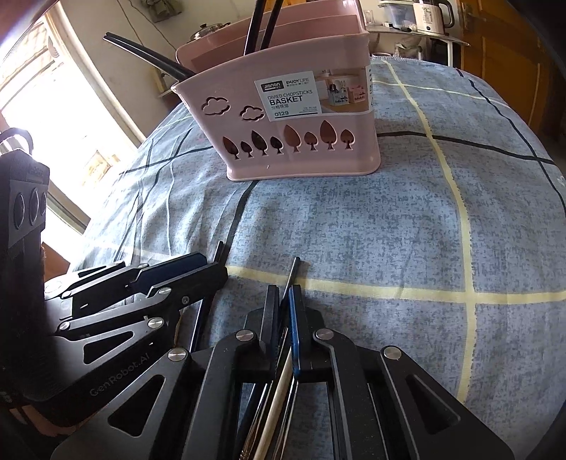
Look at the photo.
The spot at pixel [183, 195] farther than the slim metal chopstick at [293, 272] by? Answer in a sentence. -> Compared with the slim metal chopstick at [293, 272], the spot at pixel [183, 195] is farther from the lens by 0.082 metres.
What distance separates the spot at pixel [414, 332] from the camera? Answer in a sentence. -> In this image, the depth of the spot at pixel [414, 332] is roughly 0.092 metres.
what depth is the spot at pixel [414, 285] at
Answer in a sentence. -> The camera sees the spot at pixel [414, 285] at a depth of 0.105 metres.
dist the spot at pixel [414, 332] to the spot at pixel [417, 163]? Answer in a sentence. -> The spot at pixel [414, 332] and the spot at pixel [417, 163] sit about 0.130 metres from each other.
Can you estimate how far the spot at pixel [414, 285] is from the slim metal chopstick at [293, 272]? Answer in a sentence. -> distance from the slim metal chopstick at [293, 272] to the spot at pixel [414, 285] is roughly 0.074 metres
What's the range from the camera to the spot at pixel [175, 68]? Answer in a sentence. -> The spot at pixel [175, 68] has a depth from the camera of 0.123 metres.
